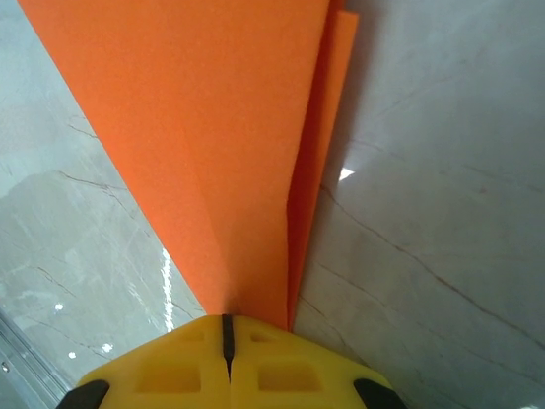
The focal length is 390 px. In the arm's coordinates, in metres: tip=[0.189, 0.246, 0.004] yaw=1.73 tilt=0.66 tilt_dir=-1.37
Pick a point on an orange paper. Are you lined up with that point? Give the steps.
Orange paper: pixel (202, 62)
Spot straight below the gripper: (236, 332)
Offset right in the picture ≈ -0.005 m
Offset up in the picture ≈ 0.064 m
Picture right, in the arm's axes = (cos(yaw), sin(yaw)) = (cos(1.73), sin(1.73)) = (-0.159, 0.987)
Picture up, in the arm's axes = (-sin(yaw), cos(yaw)) = (-0.987, -0.159)
Move = offset right × picture right + offset up × picture up = -0.005 × (-0.159, 0.987) + 0.064 × (-0.987, -0.159) = (-0.062, -0.015) m
New position = tip + move = (0.189, 0.246) + (-0.062, -0.015) = (0.127, 0.231) m
Length of the move = √((-0.062)² + (-0.015)²) = 0.064 m
Lined up (within 0.02 m)? 0.064 ≥ 0.02, so no
